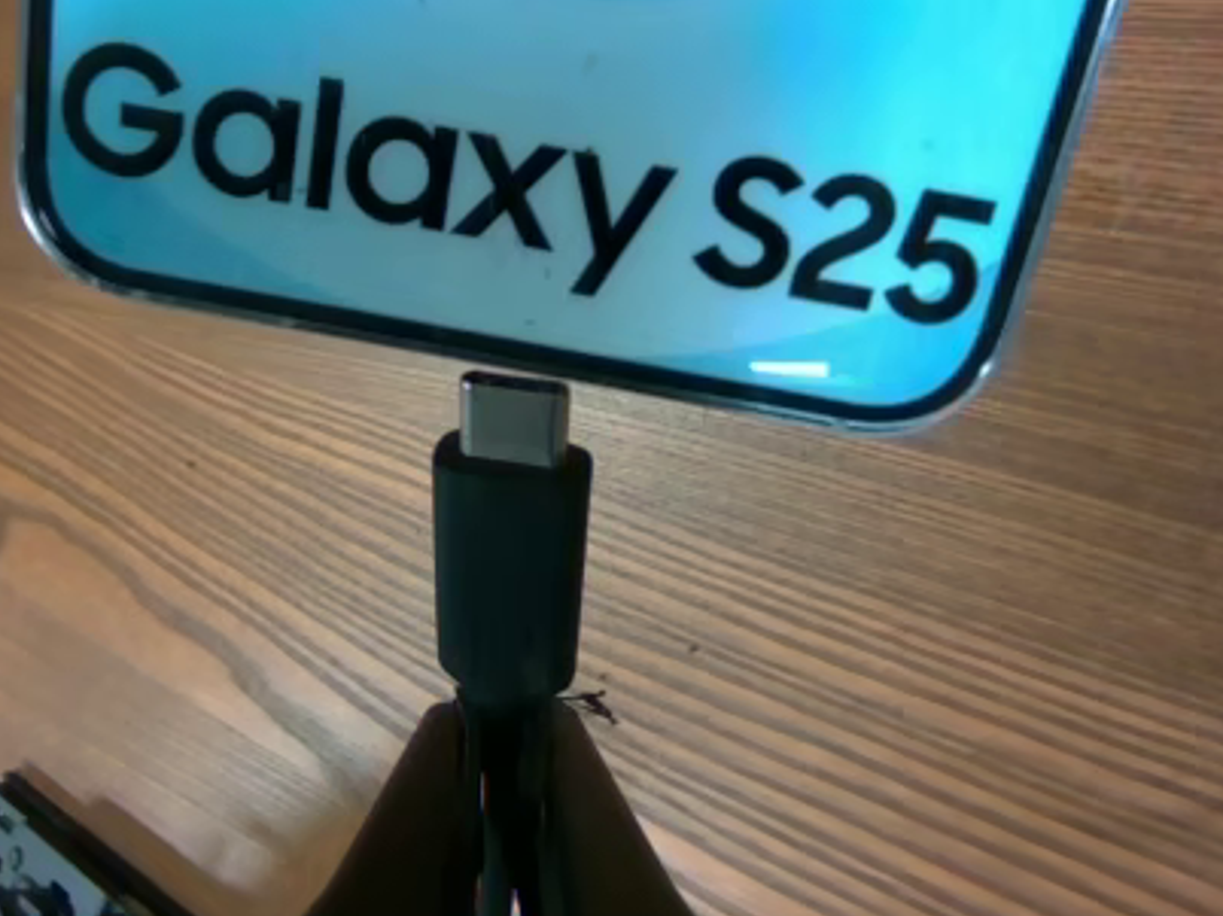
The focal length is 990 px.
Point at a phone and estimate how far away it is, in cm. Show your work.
Position in the image: (579, 111)
Opposite edges: (19, 135), (1075, 135)
Apparent size = 1075 - 19 = 1056 px
True size ≈ 7.0 cm
Distance = focal length * true size / apparent size = 990 * 7.0 / 1056 = 6.6 cm
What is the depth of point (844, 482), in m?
0.31
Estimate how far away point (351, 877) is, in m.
0.06
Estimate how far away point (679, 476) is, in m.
0.34
